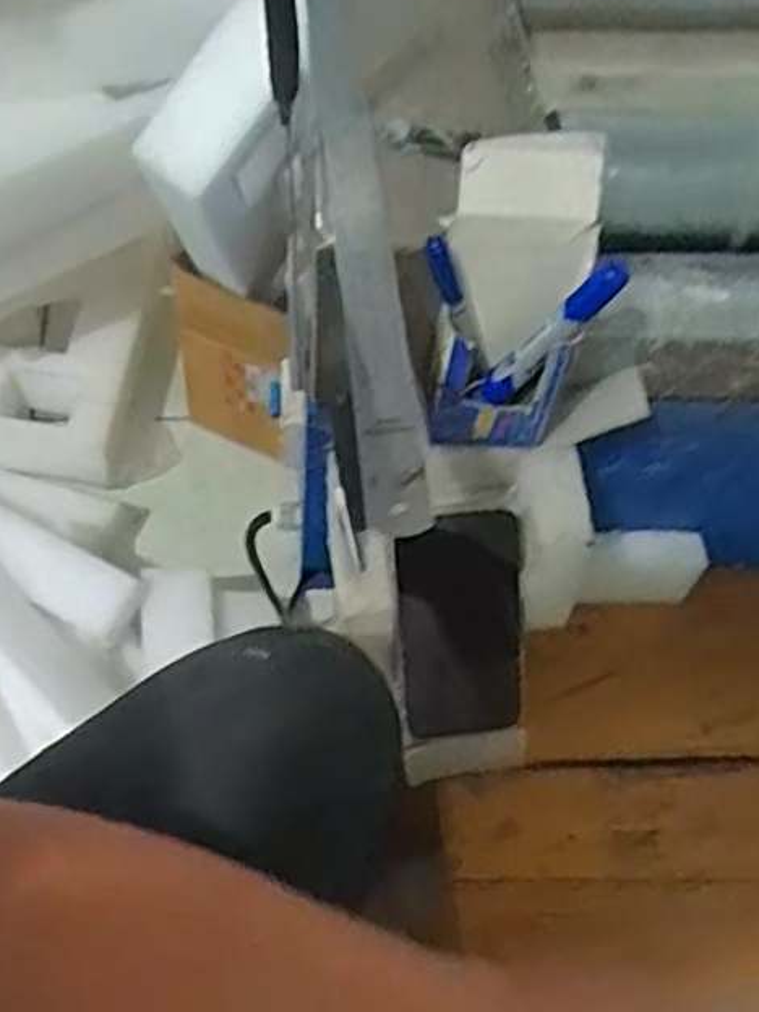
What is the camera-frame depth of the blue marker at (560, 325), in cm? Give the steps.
Opposite edges: (482, 401), (626, 266)
Physical span across the view: about 10.2 cm
Span in pixels = sqrt((626 - 482)^2 + (401 - 266)^2) = 197 px
Focal length: about 950 px
Depth = focal length * physical span / span in pixels = 950 * 10.2 / 197 = 49.2 cm
